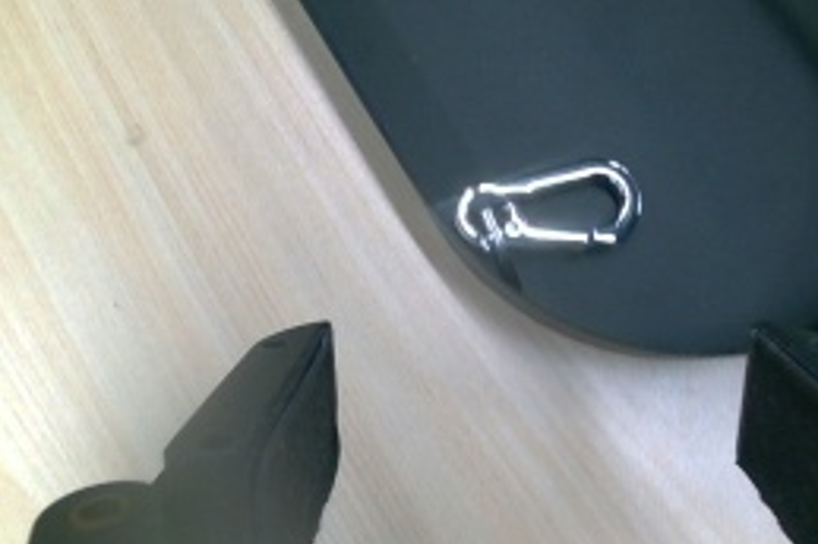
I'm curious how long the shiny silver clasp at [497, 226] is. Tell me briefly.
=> About 4.9 cm.
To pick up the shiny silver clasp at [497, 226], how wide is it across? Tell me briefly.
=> Roughly 2.0 cm.
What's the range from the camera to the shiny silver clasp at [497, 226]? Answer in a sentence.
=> I'd say 18.3 cm.
